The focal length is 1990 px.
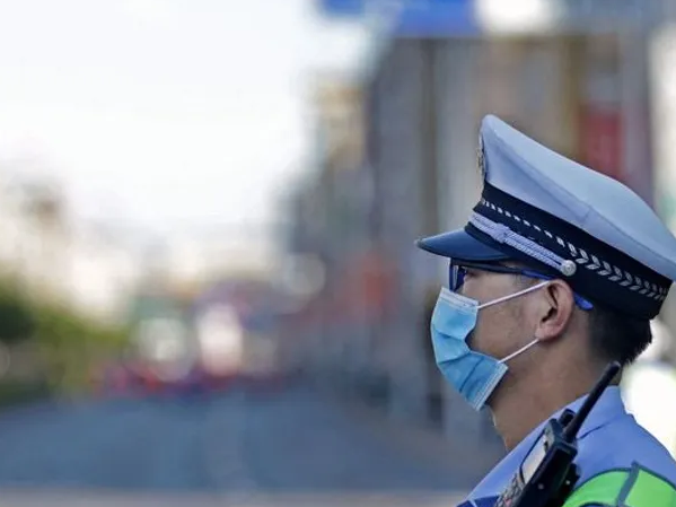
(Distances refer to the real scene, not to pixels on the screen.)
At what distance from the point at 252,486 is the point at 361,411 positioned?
3706cm

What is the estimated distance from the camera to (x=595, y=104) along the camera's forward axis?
40.2 metres

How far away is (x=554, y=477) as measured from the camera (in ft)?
7.74

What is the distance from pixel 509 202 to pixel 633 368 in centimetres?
1082

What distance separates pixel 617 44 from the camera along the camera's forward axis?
144 ft

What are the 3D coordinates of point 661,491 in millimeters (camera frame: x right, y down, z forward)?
(380, 280, 2359)

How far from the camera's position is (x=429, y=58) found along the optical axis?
79.1 m

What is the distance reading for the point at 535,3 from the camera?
73.0ft

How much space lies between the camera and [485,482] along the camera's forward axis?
267 centimetres

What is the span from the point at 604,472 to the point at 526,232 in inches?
14.4

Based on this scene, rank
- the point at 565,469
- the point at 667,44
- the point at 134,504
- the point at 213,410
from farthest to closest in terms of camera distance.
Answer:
the point at 213,410
the point at 134,504
the point at 667,44
the point at 565,469

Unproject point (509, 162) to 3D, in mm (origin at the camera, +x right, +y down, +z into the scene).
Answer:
(224, -119, 2623)

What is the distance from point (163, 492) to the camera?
31.0 meters

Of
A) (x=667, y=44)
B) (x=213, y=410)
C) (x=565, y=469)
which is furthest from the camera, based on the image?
(x=213, y=410)

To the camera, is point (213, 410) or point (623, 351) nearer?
point (623, 351)

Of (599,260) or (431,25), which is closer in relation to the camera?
(599,260)

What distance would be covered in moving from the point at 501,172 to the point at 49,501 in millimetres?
27148

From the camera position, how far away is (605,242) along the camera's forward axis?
2516 mm

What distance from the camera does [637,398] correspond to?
1169 centimetres

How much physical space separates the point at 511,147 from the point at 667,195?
18.3m

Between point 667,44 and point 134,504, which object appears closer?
point 667,44

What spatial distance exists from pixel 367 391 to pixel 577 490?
235ft

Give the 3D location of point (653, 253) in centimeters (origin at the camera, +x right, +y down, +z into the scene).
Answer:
(39, 0, 251)
